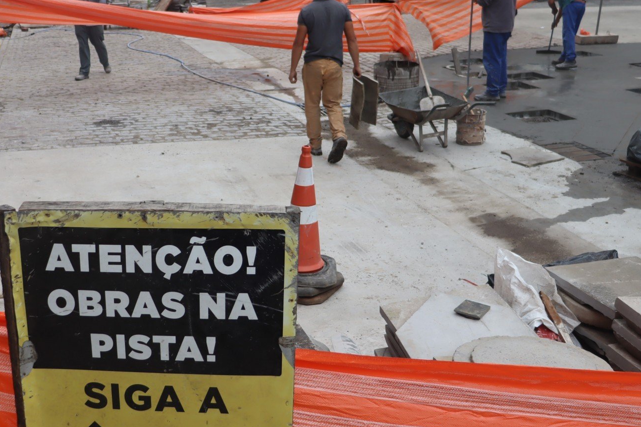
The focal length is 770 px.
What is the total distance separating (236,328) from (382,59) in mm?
9599

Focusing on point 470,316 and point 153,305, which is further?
point 470,316

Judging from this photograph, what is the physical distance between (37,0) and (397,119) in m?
5.20

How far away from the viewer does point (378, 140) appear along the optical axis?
9.58m

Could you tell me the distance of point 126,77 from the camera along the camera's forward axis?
1388 centimetres

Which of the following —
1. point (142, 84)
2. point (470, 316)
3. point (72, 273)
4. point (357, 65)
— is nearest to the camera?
point (72, 273)

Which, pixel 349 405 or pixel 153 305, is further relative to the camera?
pixel 349 405

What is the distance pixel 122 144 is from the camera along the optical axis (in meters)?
9.21

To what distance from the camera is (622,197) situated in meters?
7.60

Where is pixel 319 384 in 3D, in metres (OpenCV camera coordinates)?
(0.00, 0.56, 2.51)

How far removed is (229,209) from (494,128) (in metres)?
8.57

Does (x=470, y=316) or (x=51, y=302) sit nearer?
(x=51, y=302)

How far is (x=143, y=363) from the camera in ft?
7.06

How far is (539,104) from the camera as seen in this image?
11605mm

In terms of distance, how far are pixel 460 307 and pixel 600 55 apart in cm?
1338

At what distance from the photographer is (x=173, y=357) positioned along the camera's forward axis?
2145 mm

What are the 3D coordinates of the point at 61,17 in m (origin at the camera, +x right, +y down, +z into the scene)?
(-3.62, -2.76, 10.56)

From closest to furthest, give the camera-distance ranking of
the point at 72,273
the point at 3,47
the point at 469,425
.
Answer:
1. the point at 72,273
2. the point at 469,425
3. the point at 3,47

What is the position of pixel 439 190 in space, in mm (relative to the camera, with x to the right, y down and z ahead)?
(1163, -227, 7757)

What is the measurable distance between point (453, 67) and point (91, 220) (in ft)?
45.9

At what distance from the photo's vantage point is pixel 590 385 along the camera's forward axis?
2537 millimetres

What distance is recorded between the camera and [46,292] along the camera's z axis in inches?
81.9

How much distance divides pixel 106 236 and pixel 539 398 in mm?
1462
